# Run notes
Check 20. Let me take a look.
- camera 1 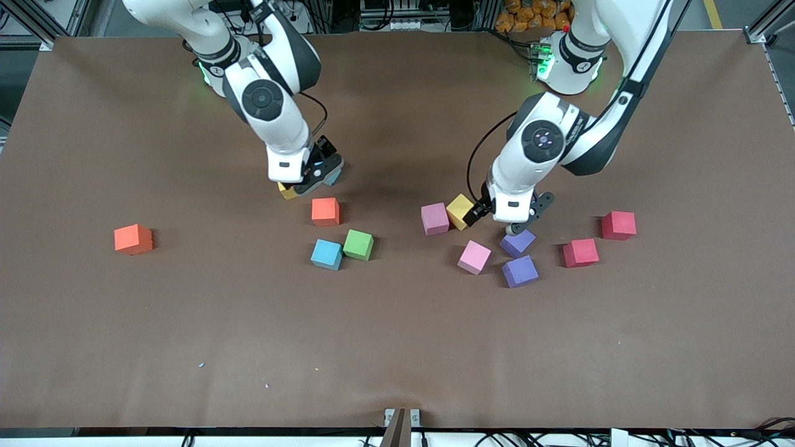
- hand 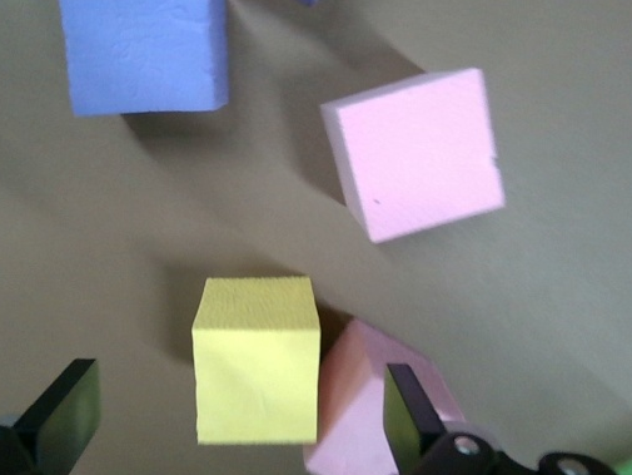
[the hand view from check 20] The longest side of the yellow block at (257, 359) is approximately 3.3 in.
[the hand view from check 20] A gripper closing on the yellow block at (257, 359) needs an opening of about 2.3 in.
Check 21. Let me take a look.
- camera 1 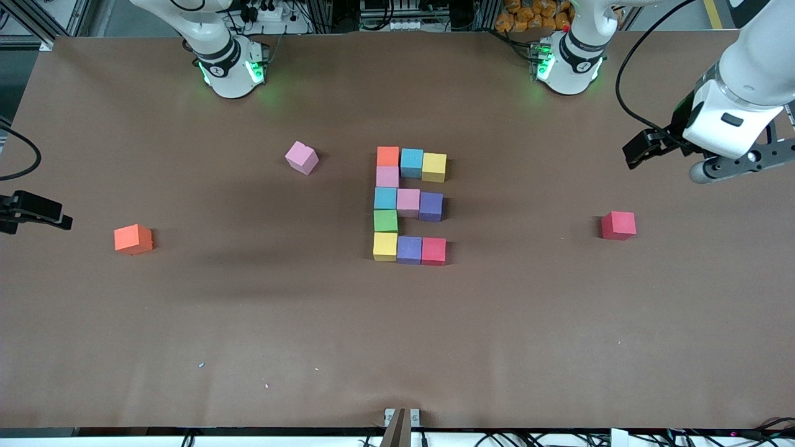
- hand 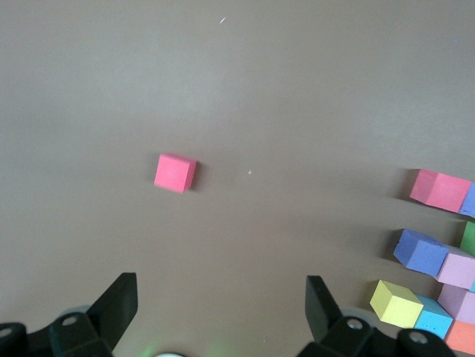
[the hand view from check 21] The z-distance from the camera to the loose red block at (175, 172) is 21.5 in.
